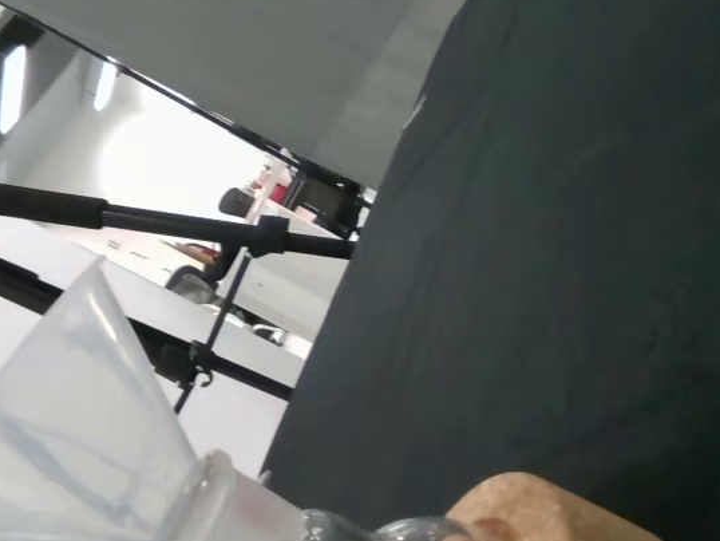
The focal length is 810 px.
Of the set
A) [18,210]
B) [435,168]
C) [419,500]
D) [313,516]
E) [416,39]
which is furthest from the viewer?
[416,39]

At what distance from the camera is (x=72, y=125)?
5558 millimetres

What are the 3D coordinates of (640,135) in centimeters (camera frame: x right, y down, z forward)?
(9.6, -4.6, 27.9)

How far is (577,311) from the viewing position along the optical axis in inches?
10.16

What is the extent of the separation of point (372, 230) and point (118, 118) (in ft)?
17.301

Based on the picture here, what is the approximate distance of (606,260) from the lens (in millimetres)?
257

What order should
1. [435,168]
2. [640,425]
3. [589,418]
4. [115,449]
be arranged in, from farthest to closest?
[435,168], [589,418], [640,425], [115,449]

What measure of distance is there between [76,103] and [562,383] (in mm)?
5790

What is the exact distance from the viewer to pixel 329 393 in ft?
1.744

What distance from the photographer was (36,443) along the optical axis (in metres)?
0.130

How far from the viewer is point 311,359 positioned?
25.78 inches

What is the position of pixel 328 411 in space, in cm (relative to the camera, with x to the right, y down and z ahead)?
(-1.9, 8.7, 50.4)

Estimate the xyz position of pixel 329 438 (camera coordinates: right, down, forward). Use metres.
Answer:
(-0.017, 0.096, 0.471)

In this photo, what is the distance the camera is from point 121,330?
0.143 meters

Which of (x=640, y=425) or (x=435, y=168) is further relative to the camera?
(x=435, y=168)

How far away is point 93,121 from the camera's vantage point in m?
5.569

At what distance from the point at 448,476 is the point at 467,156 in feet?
0.861

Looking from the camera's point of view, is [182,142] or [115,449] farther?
[182,142]

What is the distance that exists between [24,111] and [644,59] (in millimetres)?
5790

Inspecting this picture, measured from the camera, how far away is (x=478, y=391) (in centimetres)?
30.0

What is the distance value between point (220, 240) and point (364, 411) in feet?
1.252

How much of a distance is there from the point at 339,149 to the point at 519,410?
1.941 meters
